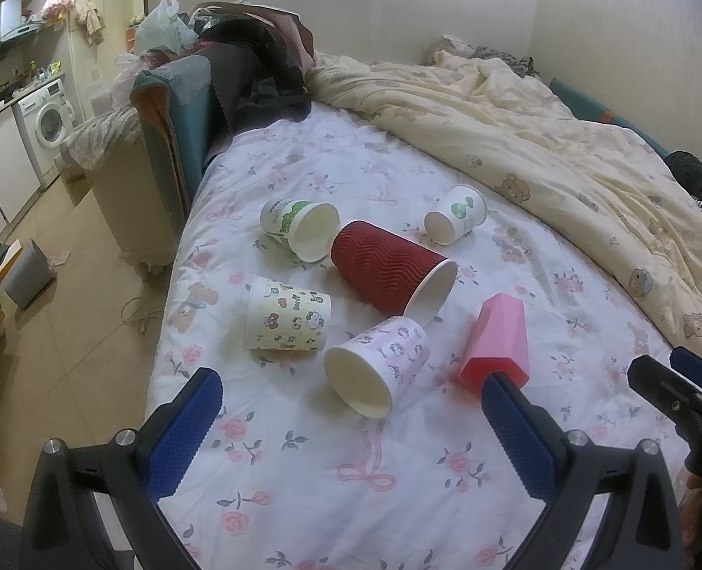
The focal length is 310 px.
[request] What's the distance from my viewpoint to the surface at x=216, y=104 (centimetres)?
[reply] 47.4
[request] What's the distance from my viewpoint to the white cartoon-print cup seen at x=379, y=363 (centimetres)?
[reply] 21.4
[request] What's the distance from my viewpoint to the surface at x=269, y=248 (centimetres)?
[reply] 36.5
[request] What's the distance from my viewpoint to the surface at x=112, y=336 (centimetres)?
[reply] 76.5
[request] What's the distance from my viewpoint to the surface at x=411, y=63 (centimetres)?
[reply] 123.8
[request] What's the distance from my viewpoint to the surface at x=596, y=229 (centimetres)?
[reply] 38.7
